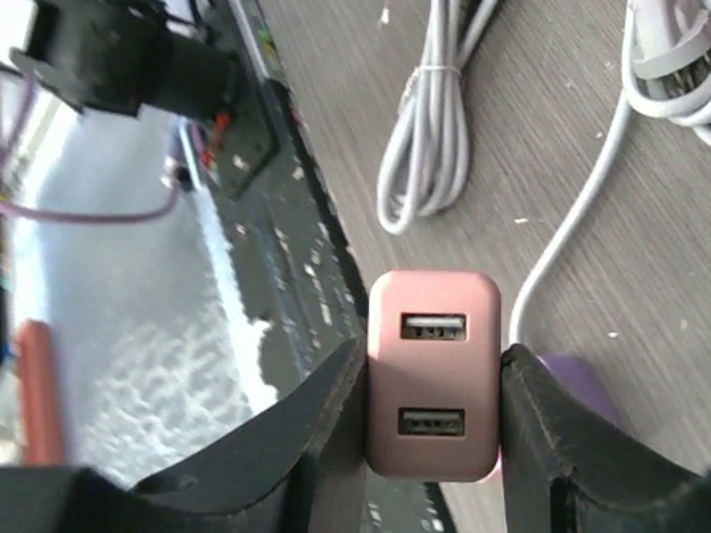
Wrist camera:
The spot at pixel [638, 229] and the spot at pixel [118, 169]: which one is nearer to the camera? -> The spot at pixel [638, 229]
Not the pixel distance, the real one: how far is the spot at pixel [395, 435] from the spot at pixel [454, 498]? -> Around 246 mm
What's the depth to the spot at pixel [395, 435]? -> Around 127 mm
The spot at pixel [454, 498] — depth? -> Around 352 mm
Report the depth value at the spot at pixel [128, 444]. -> Around 651 mm
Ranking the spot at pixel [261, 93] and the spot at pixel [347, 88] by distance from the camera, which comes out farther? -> The spot at pixel [261, 93]
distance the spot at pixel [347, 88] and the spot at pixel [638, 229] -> Around 249 mm
